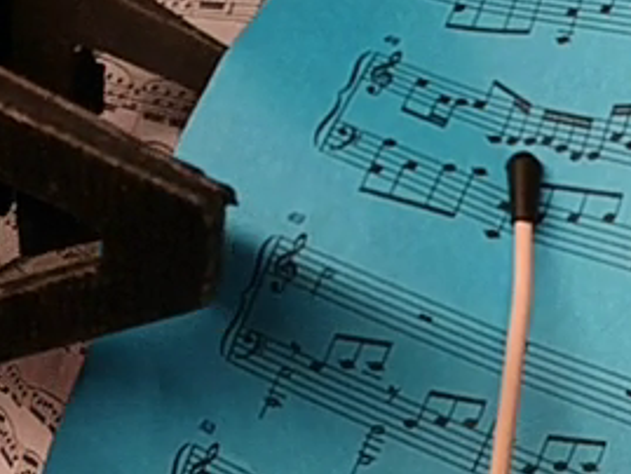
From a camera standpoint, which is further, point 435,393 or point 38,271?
point 435,393

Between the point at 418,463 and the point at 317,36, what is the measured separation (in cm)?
8.1

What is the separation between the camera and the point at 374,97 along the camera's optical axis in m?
0.144

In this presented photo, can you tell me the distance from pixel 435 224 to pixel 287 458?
0.047 m

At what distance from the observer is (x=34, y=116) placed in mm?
93

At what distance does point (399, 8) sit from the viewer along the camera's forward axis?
0.151 metres

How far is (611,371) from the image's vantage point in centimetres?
11.5

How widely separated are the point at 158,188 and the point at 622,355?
7.2cm

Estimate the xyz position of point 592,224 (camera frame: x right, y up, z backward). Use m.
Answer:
(0.044, 0.002, -0.123)

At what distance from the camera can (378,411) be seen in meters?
0.130

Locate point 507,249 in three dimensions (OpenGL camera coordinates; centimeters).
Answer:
(3.1, -0.2, -12.8)

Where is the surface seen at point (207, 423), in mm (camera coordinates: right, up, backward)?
(-20, -33, -139)

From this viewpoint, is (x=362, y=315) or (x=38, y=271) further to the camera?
(x=362, y=315)

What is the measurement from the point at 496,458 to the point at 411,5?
0.286 feet

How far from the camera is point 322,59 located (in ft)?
0.488

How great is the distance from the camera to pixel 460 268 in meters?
0.130

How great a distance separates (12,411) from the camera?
23.2cm

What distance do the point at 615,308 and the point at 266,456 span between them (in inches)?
2.51

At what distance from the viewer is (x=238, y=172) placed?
0.487ft

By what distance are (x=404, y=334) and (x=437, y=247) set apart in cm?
1.6
